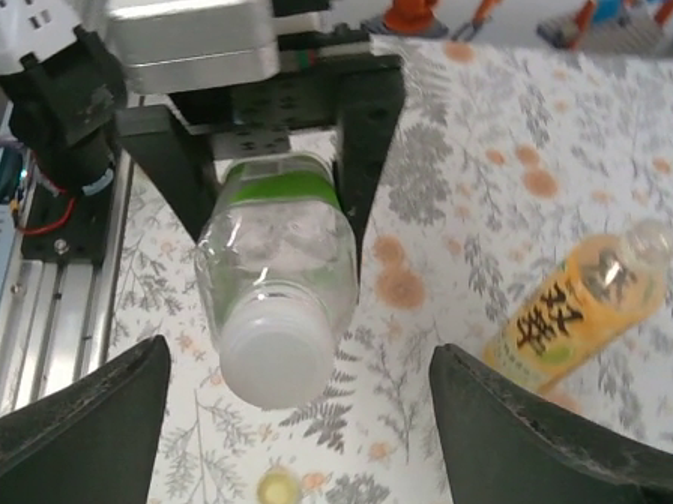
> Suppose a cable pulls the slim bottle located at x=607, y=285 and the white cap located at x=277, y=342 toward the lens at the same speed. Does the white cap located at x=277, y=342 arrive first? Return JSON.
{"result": "yes"}
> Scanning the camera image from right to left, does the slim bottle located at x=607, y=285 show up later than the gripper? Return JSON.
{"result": "no"}
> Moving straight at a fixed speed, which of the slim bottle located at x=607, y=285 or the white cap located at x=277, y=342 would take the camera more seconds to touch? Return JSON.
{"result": "the slim bottle"}
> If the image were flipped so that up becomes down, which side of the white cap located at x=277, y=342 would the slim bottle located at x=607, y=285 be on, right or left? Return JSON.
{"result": "right"}
